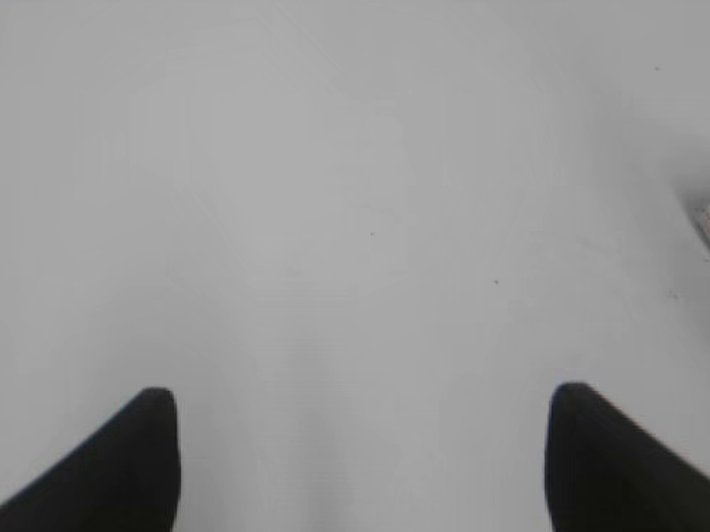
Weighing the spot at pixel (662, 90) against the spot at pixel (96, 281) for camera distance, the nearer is the spot at pixel (96, 281).
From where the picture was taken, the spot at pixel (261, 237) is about 44.3 cm away.
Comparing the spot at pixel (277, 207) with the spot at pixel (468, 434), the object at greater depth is the spot at pixel (277, 207).
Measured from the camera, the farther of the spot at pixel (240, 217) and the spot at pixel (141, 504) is the spot at pixel (240, 217).
